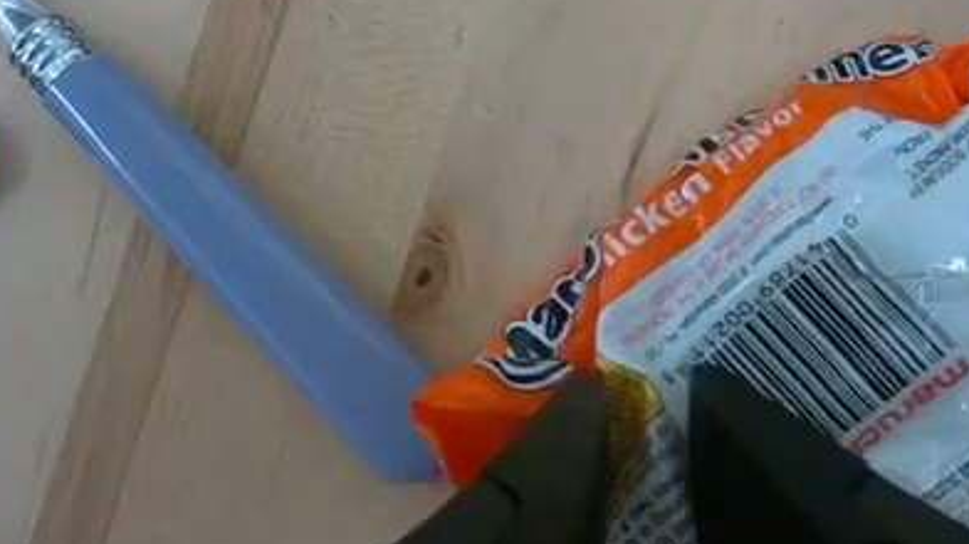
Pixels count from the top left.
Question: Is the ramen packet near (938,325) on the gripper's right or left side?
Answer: right

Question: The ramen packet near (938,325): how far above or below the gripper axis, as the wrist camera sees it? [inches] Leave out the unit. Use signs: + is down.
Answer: -0.6

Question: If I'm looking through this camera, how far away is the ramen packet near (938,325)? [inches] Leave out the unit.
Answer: 3.9

